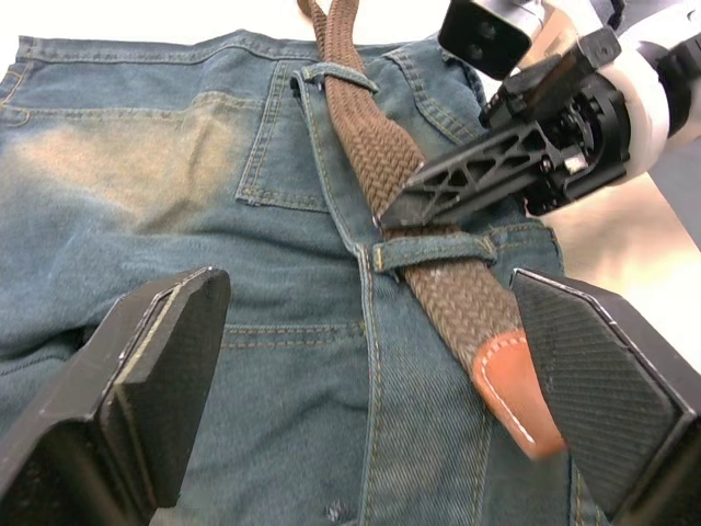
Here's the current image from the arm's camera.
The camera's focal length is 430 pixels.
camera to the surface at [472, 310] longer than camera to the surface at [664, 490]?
yes

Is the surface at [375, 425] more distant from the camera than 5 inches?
yes

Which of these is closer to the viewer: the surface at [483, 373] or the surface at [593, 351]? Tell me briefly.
Looks like the surface at [593, 351].

